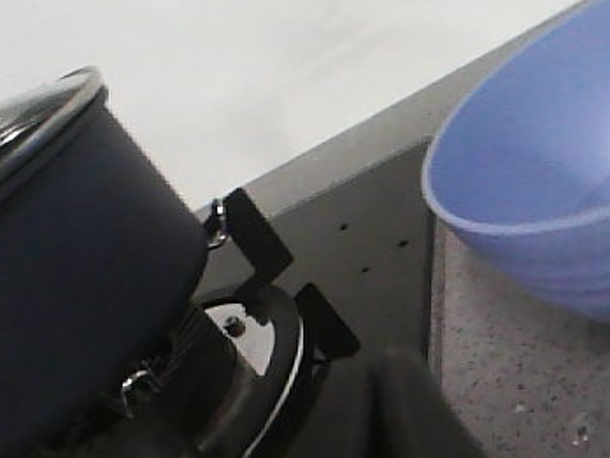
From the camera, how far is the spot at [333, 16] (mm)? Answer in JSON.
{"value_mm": 596}

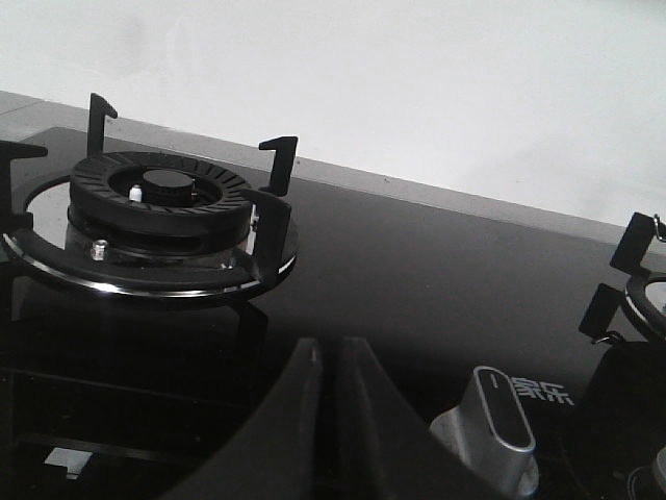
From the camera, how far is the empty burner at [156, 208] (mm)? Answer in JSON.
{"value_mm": 285}

